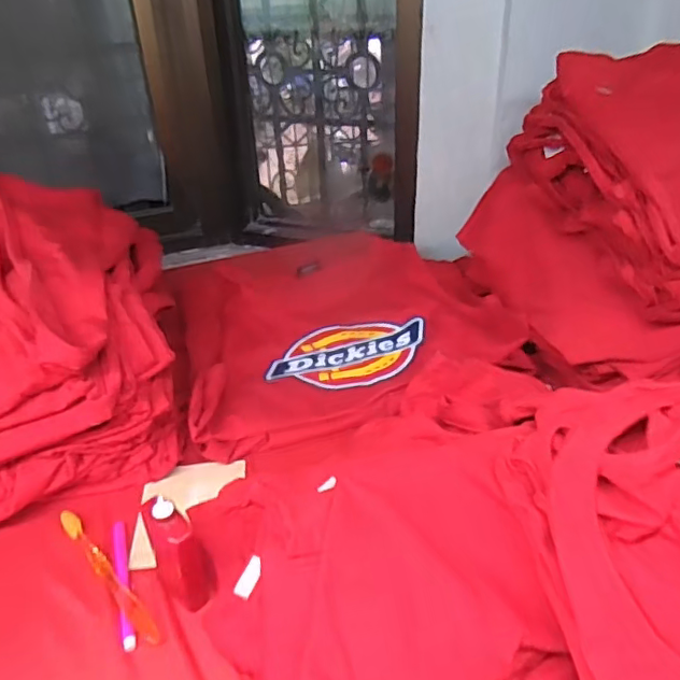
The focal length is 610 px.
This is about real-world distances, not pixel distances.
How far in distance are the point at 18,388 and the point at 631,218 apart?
0.632m

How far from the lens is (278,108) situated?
4.701ft

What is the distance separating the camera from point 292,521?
0.493 metres

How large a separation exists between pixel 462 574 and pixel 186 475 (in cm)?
33.0

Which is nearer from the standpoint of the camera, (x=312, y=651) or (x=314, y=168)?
(x=312, y=651)

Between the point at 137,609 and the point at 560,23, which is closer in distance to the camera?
the point at 137,609

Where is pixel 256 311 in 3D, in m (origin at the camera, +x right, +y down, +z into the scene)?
(-0.121, -0.041, 0.880)

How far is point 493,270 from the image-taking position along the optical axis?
843 mm

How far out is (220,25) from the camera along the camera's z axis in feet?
3.749

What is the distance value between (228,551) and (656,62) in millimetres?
786

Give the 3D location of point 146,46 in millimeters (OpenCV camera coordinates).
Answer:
(-365, -554, 1151)

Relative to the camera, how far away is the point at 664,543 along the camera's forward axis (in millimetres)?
401

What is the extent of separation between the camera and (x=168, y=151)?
1251 millimetres

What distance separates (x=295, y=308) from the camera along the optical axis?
0.896 meters

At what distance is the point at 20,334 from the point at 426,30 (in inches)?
30.03

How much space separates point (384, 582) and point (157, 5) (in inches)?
43.15

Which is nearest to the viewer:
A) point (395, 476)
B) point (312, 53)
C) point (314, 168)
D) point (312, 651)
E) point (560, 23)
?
point (312, 651)

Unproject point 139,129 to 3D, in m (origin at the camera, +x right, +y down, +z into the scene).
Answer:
(-0.447, -0.468, 1.355)

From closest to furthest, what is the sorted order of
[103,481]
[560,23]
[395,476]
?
[395,476] → [103,481] → [560,23]

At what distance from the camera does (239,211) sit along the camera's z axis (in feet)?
4.347

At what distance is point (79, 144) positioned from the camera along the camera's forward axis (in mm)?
1360

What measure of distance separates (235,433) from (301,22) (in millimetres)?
983

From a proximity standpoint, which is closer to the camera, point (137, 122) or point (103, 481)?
point (103, 481)
